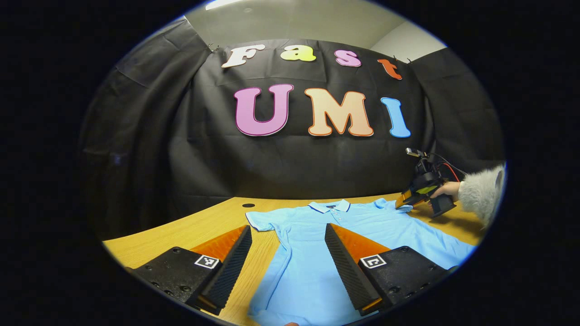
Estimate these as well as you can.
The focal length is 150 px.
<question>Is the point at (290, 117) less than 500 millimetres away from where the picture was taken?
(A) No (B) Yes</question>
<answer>A</answer>
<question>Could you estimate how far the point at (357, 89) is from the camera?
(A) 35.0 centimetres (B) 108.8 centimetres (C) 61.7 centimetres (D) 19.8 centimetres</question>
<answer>C</answer>
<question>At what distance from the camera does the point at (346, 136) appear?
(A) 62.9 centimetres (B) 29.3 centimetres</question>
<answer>A</answer>
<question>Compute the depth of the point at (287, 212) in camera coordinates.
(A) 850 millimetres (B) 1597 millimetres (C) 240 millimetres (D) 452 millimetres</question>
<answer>D</answer>
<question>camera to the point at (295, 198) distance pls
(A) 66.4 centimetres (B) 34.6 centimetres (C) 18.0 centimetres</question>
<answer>A</answer>
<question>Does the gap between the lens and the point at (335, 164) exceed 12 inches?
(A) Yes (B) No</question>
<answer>A</answer>
